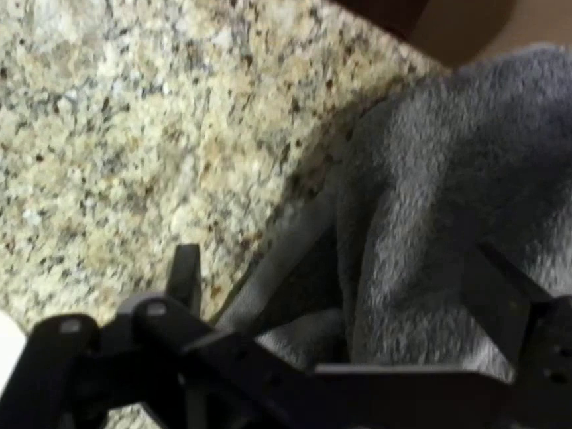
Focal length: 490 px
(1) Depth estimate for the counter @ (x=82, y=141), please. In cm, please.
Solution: Maybe 31.5 cm.
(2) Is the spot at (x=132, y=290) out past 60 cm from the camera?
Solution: no
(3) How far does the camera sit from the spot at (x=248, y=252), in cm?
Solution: The spot at (x=248, y=252) sits about 34.0 cm away.
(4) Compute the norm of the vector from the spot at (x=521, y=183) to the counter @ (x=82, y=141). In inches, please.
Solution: Just about 11.0 in.
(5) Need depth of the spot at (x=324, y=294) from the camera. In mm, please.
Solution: It's about 343 mm away.
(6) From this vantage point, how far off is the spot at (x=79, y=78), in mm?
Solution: Roughly 308 mm from the viewpoint.
